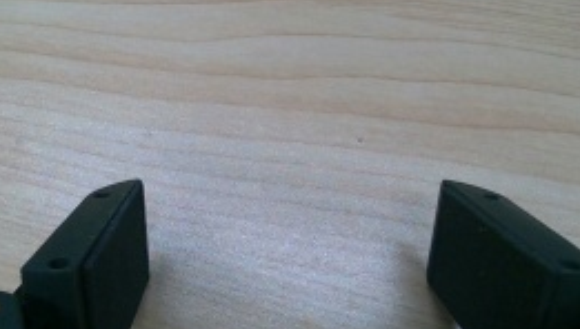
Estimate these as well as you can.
Input: What's the z-distance of the spot at x=387, y=236 from the camera? A rough figure will do. Reply in plain English.
Output: Roughly 113 mm from the viewpoint.
Input: What's the length of the vector from the spot at x=456, y=270 to the spot at x=472, y=303? A rough figure will do. Reply in plain English.
Output: My estimate is 6 mm.
Input: From where this photo was taken, how far away is the spot at x=456, y=270? A rough figure will do. Reply in plain English.
Output: I'd say 85 mm.
Input: What's the distance from my viewpoint to the spot at x=210, y=154? A rough figure will do. Reply in plain English.
Output: Maybe 122 mm.
Input: Which is nearer to the camera, would you say: the spot at x=398, y=36 or the spot at x=527, y=252? Reply in plain English.
Output: The spot at x=527, y=252 is closer.
Input: What's the range from the camera to the spot at x=294, y=272? A rough figure will do. Reply in plain English.
Output: Estimated at 106 mm.
Input: What's the distance between the spot at x=210, y=154 and the spot at x=387, y=236? A rough figure will do. Reply in plain English.
Output: About 48 mm, straight-line.
